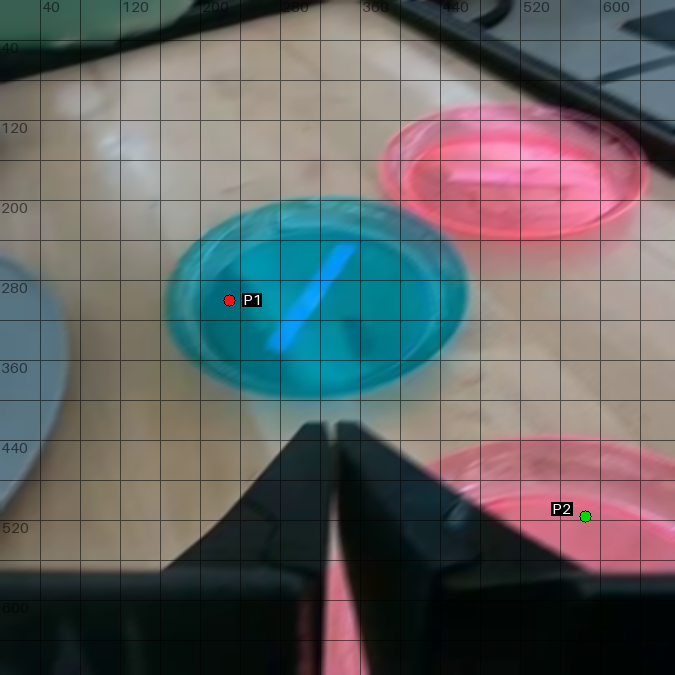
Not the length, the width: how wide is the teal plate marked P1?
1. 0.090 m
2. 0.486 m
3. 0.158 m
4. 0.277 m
3

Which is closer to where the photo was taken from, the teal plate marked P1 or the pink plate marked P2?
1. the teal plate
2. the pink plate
2

